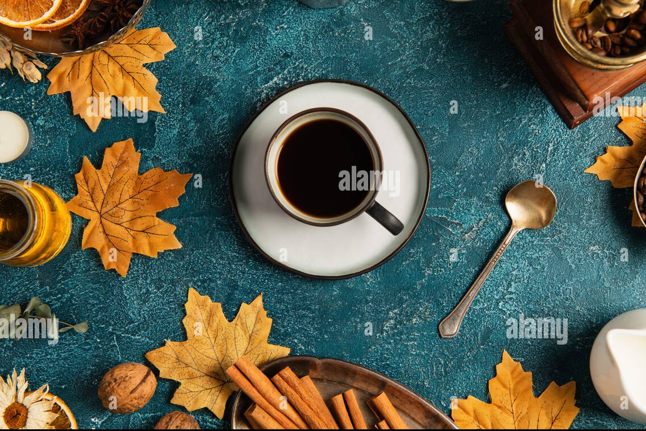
1. Please tell me the depth of the white saucer as seen from the camera. Reply in plain English.
About 56.2 cm.
2. Please tell me the depth of the golden spoon as seen from the camera. Reply in plain English.
About 58.9 cm.
3. Please tell me the depth of the metal tray near (346, 380) as seen from the camera. Reply in plain English.
About 58.2 cm.
